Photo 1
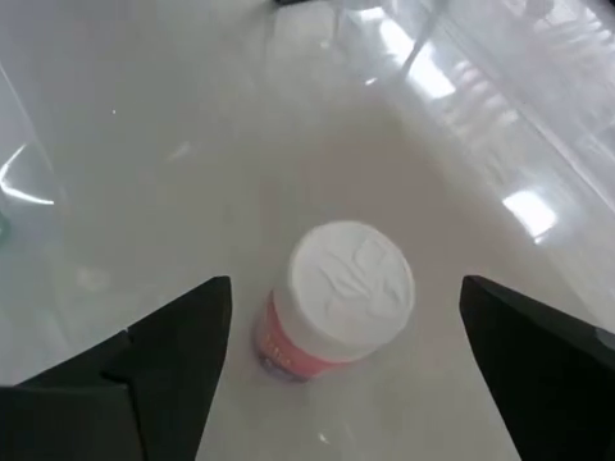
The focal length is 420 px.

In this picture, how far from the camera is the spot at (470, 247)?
~0.228 m
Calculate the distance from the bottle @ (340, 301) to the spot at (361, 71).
~0.207 m
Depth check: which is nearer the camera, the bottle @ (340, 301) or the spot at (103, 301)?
the bottle @ (340, 301)
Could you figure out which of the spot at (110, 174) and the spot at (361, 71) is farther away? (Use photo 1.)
the spot at (361, 71)
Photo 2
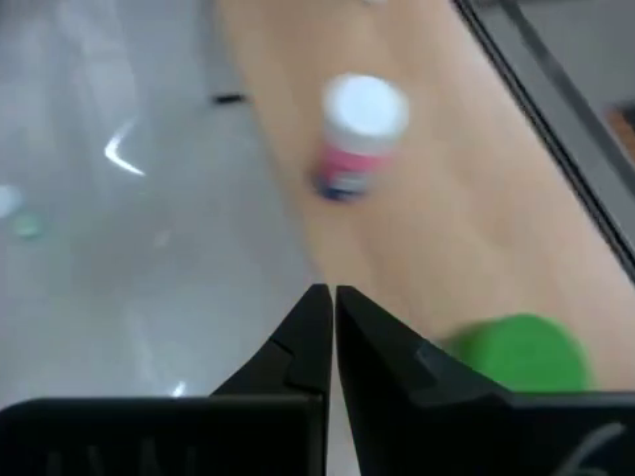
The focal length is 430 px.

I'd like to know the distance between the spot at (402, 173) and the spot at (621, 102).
~1.921 m
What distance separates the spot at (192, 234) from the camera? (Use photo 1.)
~0.195 m
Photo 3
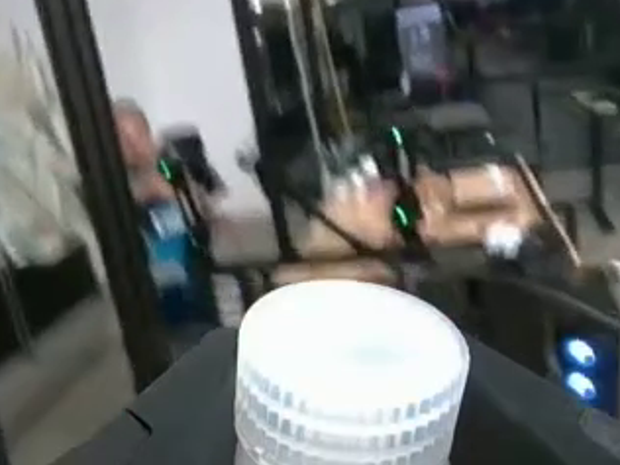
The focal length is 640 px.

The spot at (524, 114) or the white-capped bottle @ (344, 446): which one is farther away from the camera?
the spot at (524, 114)
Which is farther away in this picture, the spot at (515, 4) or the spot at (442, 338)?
the spot at (515, 4)
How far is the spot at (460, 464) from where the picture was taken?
~0.096 m
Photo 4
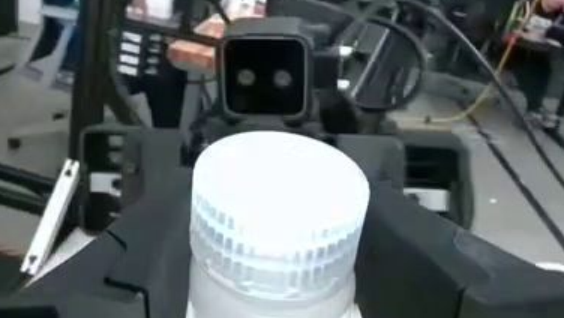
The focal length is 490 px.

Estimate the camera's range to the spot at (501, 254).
~0.075 m
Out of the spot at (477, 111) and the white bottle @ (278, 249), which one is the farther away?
the spot at (477, 111)
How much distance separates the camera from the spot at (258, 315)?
~0.085 m
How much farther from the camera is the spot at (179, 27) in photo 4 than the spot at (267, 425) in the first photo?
1.738 m
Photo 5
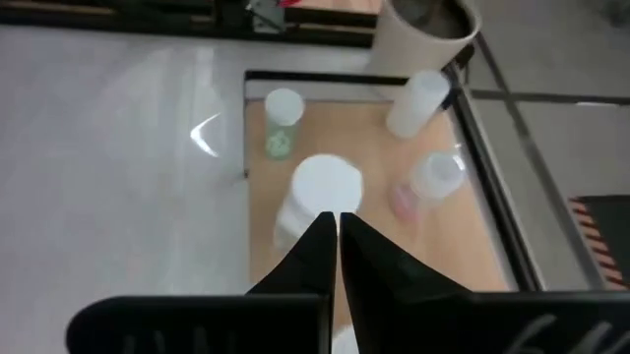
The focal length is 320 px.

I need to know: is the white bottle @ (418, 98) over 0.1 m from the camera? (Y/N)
Y
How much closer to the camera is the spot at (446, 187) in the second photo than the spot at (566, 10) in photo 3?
3.445 m
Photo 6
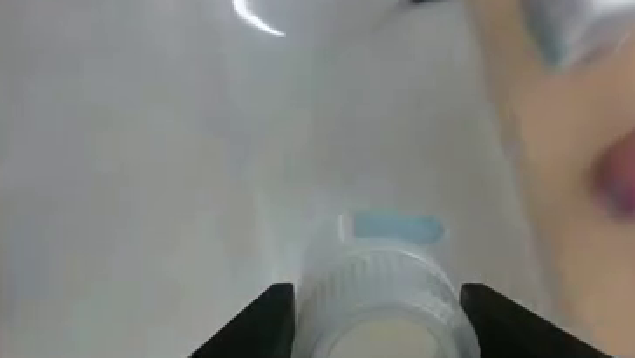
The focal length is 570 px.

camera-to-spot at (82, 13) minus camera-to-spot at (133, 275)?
~0.072 m
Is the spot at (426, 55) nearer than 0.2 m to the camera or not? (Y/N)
N
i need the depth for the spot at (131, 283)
~0.431 m
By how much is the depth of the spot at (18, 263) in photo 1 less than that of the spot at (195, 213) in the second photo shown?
0.245 m
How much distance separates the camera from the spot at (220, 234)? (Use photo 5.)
~0.380 m
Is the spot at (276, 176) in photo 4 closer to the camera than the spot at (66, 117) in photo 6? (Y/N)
Y
